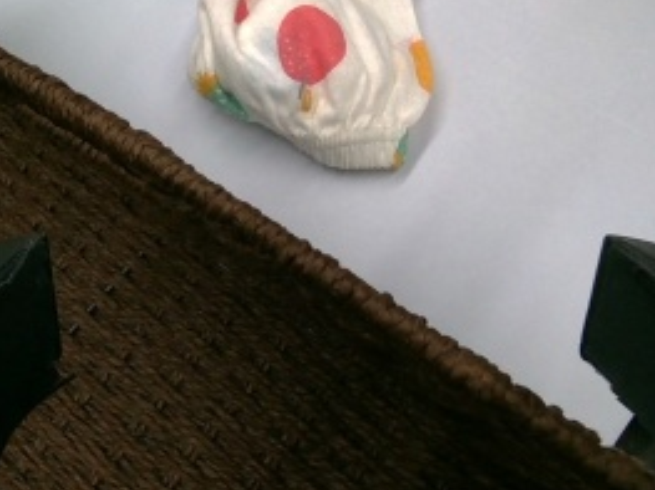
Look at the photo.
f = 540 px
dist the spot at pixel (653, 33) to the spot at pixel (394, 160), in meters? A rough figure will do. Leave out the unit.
0.13
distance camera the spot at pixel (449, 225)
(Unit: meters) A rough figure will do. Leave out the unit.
0.23
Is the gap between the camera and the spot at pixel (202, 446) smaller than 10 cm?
No
